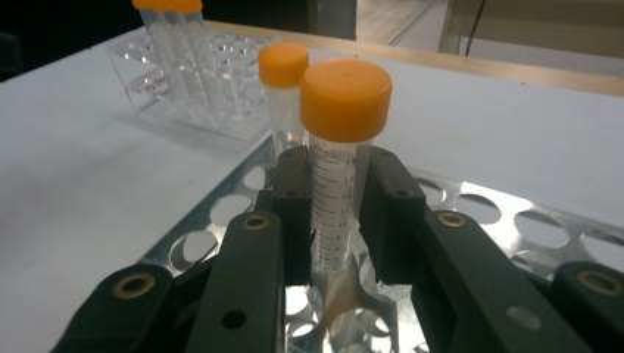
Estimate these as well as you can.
The distance between the lens and pixel <477, 100> is 33.2 cm.
The orange-capped tube located at <339, 147> and pixel <477, 100> sit about 31.9 cm from each other.
In this image, the depth of the orange-capped tube located at <339, 147> is roughly 7.0 cm.
